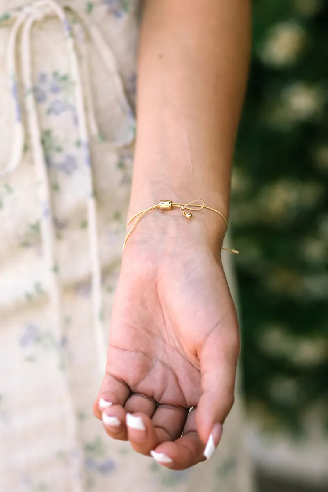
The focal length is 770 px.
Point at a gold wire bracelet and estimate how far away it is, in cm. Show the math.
Position in the image: (182, 208)
Endpoints: (132, 217), (223, 215)
Apparent size = sqrt((223 - 132)^2 + (217 - 215)^2) = 91 px
True size ≈ 5.3 cm
Depth = focal length * true size / apparent size = 770 * 5.3 / 91 = 44.8 cm
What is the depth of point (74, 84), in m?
0.495
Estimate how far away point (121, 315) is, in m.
0.421
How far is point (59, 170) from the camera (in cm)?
50.5
